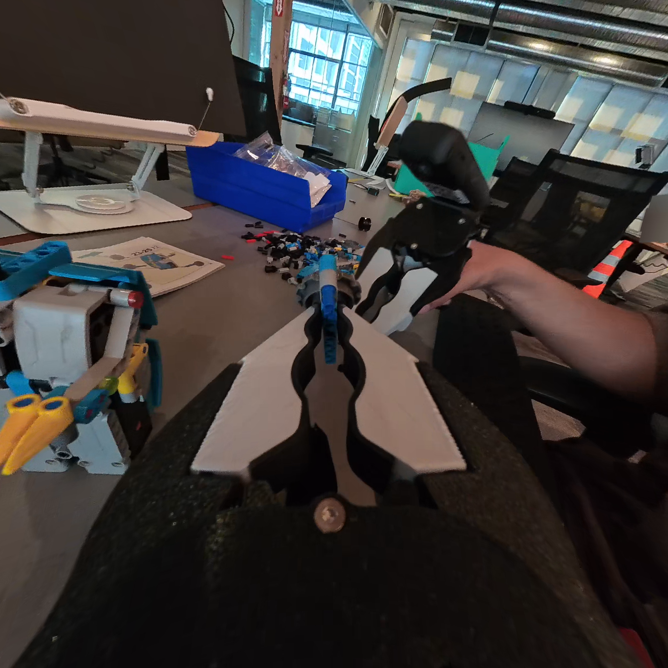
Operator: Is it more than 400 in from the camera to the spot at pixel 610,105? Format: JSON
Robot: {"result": false}
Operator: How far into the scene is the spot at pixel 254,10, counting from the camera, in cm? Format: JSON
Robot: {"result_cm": 447.5}
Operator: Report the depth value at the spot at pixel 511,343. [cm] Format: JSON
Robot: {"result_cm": 36.3}
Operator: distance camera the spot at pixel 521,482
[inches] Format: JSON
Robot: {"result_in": 2.4}
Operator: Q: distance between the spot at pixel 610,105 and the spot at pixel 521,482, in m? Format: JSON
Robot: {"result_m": 7.745}
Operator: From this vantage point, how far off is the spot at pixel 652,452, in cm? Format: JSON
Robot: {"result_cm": 28.0}
